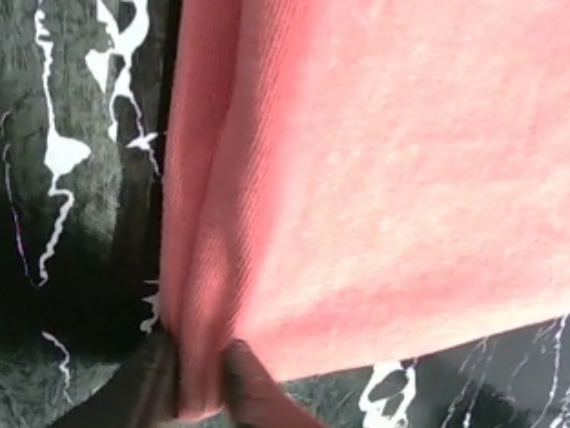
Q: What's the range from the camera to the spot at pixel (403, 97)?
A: The depth is 14.9 cm.
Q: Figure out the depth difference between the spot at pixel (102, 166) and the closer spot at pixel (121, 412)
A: Roughly 2.6 cm.
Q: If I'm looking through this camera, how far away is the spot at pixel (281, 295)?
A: Roughly 14.9 cm.
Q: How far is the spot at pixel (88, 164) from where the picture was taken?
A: The camera is 12.0 cm from the spot at pixel (88, 164).
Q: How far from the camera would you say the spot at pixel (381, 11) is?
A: 13.6 cm or so.
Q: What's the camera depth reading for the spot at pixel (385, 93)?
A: It's 14.5 cm away.
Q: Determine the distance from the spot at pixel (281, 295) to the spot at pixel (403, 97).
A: They're about 4.7 cm apart.
